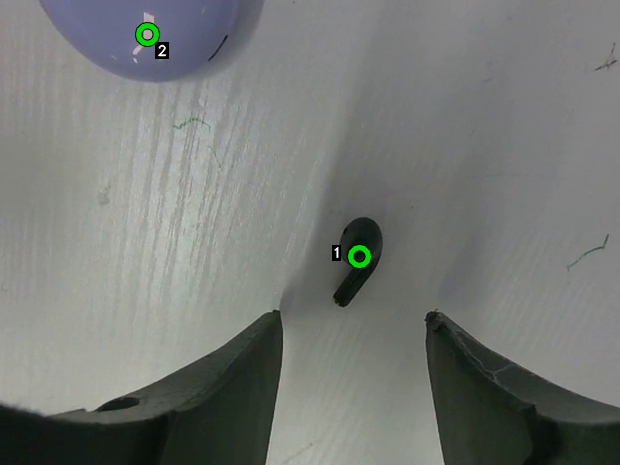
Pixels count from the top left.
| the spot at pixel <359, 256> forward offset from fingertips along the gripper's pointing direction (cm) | 0.9 |
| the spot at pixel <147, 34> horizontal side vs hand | left |
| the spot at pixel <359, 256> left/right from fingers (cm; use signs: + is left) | -0.2 |
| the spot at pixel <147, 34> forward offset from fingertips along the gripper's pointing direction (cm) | 3.2 |
